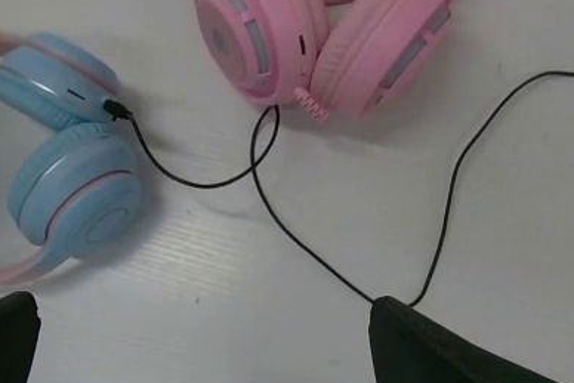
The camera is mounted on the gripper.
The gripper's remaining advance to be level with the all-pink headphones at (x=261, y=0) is 213 millimetres.
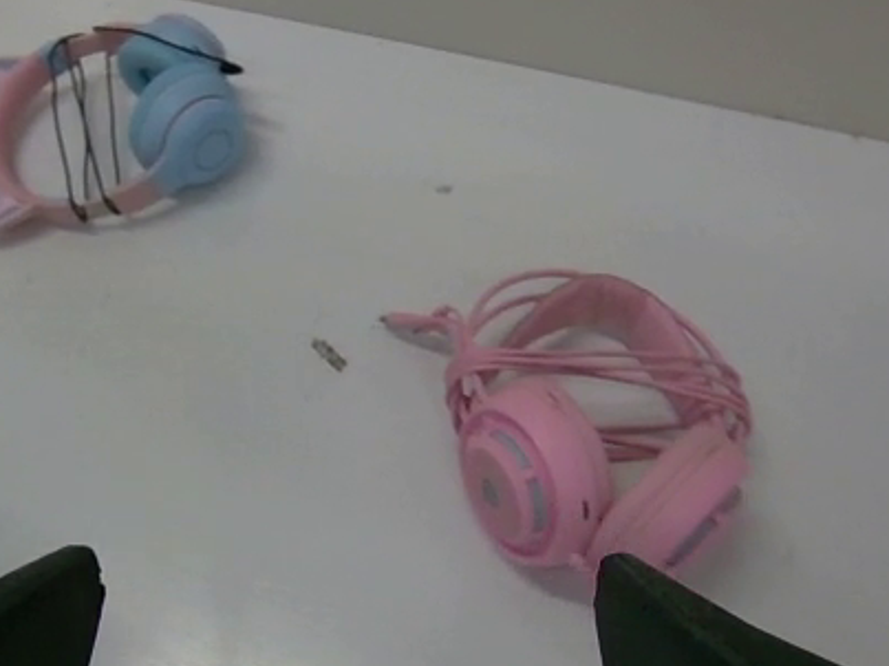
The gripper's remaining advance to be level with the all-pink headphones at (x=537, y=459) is 207 millimetres.
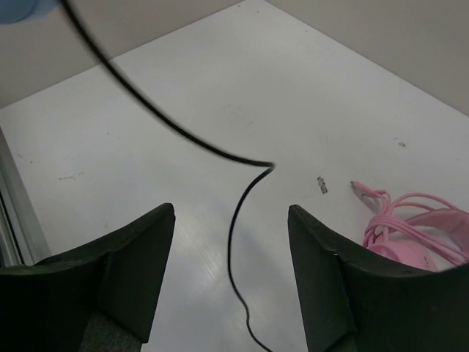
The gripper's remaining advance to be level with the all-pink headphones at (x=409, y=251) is 47 millimetres.
